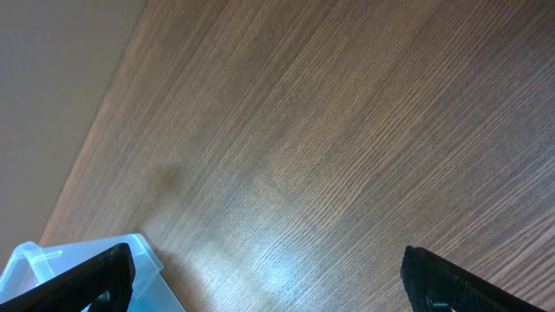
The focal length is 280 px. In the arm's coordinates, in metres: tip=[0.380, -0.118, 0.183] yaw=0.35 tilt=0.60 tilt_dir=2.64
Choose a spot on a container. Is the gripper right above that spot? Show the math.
Container: at (37, 263)
Where the gripper would land: (360, 193)
Gap right in the image: about -0.296 m
Gap up in the image: about -0.074 m
Image right, in the arm's axes = (cos(yaw), sin(yaw)) = (cos(0.35), sin(0.35)) = (0.939, 0.343)
Image up, in the arm's axes = (-sin(yaw), cos(yaw)) = (-0.343, 0.939)
Move = gap right * image right + gap up * image up = -0.296 * (0.939, 0.343) + (-0.074) * (-0.343, 0.939) = (-0.253, -0.171) m
Goal = tip + move = (0.380, -0.118) + (-0.253, -0.171) = (0.127, -0.289) m
Distance to move = sqrt((-0.253)^2 + (-0.171)^2) = 0.305 m
Lined up (within 0.02 m)? 0.305 >= 0.02, so no
